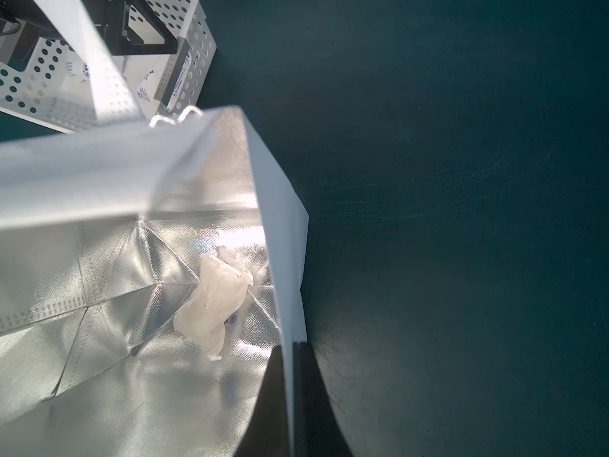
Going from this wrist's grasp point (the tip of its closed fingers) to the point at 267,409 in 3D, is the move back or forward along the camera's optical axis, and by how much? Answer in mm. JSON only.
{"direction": "back", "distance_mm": 29}

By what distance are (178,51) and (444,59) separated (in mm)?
342

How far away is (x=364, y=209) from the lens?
330mm

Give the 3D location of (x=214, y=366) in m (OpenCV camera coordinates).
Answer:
(-0.111, 0.156, 0.310)

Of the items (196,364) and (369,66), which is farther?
(369,66)

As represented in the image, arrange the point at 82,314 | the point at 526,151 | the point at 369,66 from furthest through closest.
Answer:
the point at 369,66, the point at 526,151, the point at 82,314

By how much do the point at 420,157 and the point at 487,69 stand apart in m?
0.13

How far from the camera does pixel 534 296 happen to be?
302 mm

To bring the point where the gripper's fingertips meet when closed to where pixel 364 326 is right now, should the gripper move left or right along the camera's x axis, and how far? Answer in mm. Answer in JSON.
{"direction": "right", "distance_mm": 77}

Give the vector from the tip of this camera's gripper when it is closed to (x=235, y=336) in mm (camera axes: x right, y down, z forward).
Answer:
(-77, 75, 214)

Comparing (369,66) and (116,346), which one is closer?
(116,346)

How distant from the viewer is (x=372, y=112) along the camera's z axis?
1.131ft

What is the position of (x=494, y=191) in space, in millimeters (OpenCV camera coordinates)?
(218, -40, 318)

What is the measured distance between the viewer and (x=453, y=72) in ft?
1.12

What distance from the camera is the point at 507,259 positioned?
1.012ft

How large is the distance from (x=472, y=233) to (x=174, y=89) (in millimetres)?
401

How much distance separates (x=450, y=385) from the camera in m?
0.30

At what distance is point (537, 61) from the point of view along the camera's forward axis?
33.1 cm

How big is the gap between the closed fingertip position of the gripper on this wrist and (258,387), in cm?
24.9

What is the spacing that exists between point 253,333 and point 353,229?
17.0cm

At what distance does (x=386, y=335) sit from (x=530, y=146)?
264mm

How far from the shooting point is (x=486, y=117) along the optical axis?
0.33 metres

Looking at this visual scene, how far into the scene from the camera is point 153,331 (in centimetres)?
31.4

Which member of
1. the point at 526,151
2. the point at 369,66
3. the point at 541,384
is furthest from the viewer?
the point at 369,66

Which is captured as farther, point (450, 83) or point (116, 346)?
point (450, 83)

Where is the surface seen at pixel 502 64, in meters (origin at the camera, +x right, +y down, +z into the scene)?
(0.245, -0.190, 0.335)
